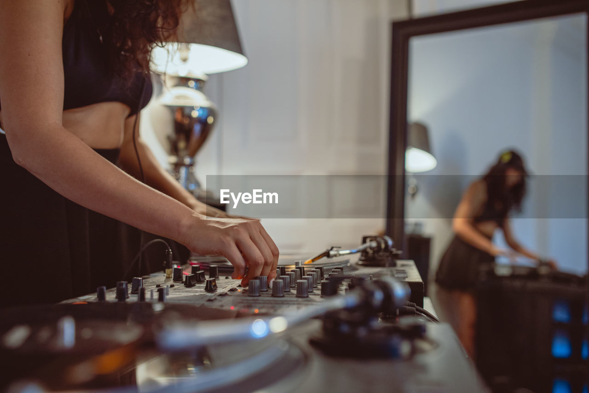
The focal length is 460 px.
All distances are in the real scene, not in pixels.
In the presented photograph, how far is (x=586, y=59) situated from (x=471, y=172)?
807mm

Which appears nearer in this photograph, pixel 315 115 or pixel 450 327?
pixel 450 327

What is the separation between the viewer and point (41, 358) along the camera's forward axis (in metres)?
0.27

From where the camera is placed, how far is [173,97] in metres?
1.90

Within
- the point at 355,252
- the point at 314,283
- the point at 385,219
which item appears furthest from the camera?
the point at 385,219

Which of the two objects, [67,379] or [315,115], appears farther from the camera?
[315,115]

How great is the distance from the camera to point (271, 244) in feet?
2.02

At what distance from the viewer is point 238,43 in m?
1.70

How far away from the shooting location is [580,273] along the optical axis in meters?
2.62

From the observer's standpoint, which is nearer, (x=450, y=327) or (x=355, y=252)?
(x=450, y=327)

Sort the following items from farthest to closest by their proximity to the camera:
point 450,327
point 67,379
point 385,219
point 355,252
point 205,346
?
point 385,219 > point 355,252 > point 450,327 > point 205,346 > point 67,379

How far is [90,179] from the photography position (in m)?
0.63

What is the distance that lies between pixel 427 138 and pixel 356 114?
45 cm

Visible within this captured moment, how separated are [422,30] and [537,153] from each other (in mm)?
1005

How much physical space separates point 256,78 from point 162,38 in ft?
5.84

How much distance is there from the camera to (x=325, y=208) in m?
2.85

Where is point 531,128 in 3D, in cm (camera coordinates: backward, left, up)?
(-274, -140, 40)

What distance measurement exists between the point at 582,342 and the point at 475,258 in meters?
0.68

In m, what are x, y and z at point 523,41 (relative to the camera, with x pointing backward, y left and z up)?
(-2.63, -1.30, 0.87)

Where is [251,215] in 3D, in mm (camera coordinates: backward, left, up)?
(-2031, 190, -85)

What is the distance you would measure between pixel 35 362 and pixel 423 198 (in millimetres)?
2499

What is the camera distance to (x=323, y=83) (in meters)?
2.83

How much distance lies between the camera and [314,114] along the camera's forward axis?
2.83m
